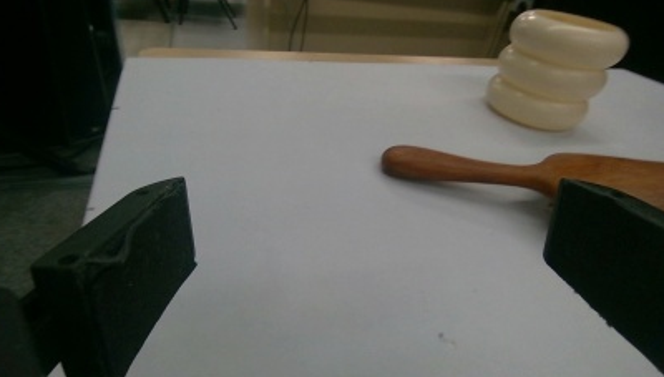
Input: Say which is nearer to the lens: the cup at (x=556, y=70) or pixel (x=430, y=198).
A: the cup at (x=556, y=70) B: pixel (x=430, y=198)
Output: B: pixel (x=430, y=198)
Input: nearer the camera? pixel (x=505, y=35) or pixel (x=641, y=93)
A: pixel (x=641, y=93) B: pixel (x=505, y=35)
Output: A: pixel (x=641, y=93)
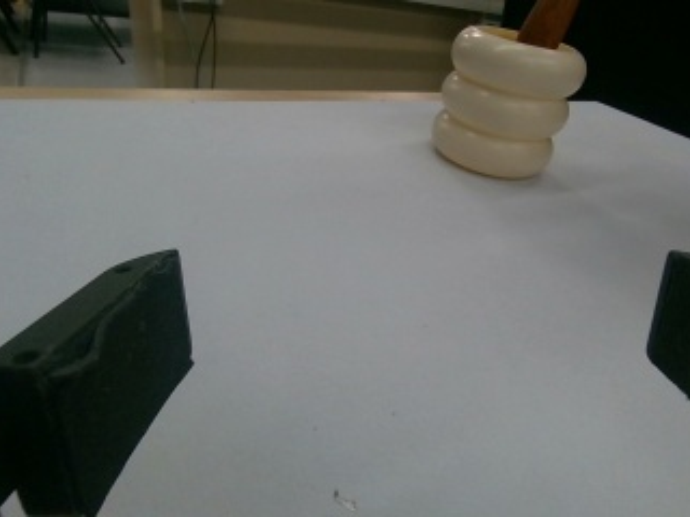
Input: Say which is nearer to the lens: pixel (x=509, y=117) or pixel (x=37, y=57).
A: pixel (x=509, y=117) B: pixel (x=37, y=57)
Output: A: pixel (x=509, y=117)
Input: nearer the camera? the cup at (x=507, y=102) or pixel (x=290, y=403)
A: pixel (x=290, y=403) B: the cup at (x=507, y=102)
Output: A: pixel (x=290, y=403)
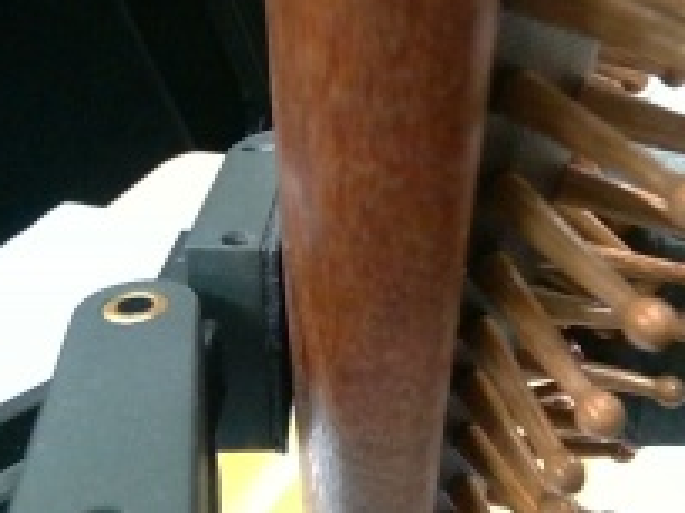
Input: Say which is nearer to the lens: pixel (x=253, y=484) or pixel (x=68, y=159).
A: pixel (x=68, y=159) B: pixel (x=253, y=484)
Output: B: pixel (x=253, y=484)
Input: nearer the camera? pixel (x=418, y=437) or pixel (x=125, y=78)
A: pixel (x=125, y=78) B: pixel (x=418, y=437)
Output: B: pixel (x=418, y=437)
